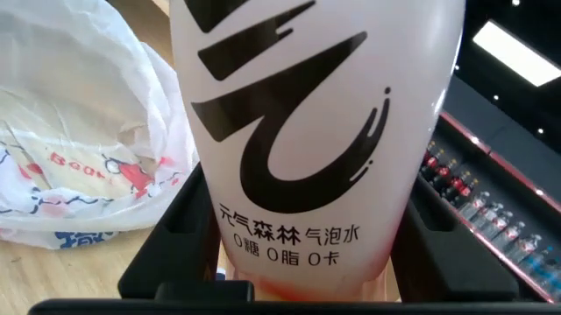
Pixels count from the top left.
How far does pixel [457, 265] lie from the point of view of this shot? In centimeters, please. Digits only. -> 7.0
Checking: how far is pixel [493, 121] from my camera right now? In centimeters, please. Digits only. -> 254.2
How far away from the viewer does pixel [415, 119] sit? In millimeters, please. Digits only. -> 61
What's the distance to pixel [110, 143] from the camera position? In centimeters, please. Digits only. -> 37.9
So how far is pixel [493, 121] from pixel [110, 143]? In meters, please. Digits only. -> 3.063
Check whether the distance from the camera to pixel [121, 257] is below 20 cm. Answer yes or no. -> no
